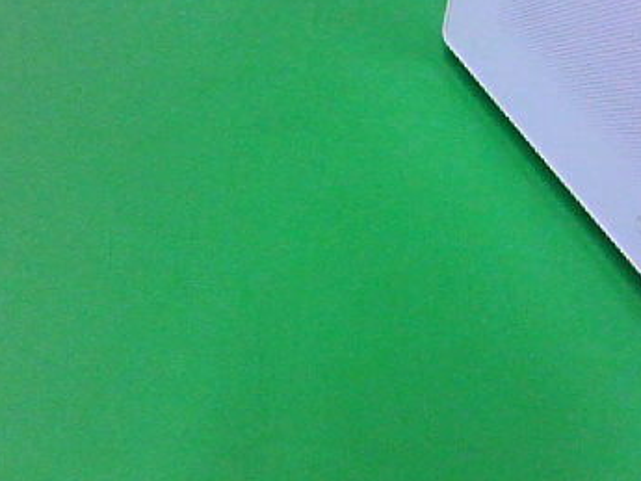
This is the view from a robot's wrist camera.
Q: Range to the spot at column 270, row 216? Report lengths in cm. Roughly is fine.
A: 48 cm
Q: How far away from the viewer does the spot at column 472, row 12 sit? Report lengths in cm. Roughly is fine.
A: 51 cm
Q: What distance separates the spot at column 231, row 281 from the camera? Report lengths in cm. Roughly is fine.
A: 45 cm
